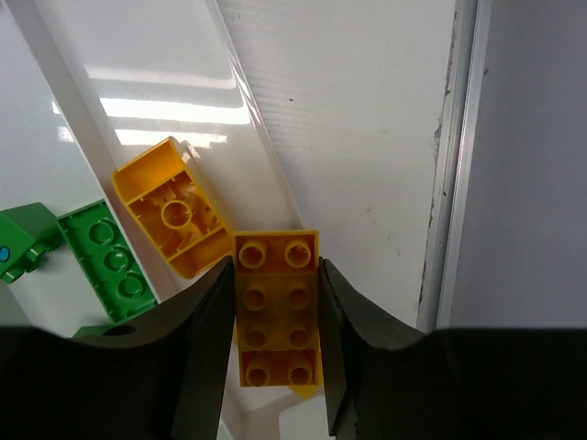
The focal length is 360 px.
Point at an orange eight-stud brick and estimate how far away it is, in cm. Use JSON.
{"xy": [276, 310], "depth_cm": 14.0}
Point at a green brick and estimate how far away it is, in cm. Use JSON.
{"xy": [108, 259], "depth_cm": 18.9}
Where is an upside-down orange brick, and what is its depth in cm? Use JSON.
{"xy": [174, 220], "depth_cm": 16.0}
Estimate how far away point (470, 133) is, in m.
0.239
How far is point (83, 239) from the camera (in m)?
0.185
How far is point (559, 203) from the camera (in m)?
0.202
